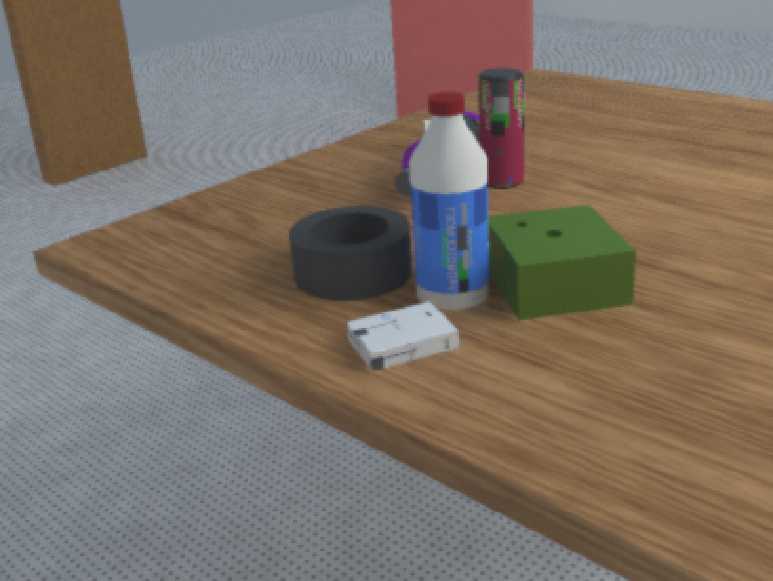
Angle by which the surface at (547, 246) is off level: 3°
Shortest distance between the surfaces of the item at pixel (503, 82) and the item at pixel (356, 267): 8.0in
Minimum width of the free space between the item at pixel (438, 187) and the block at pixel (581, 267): 0.3in
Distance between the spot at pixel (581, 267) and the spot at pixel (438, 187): 5.5in
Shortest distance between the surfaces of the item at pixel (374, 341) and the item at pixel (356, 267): 2.4in
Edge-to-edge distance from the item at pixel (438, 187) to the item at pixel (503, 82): 9.1in
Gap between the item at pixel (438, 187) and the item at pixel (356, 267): 0.6in
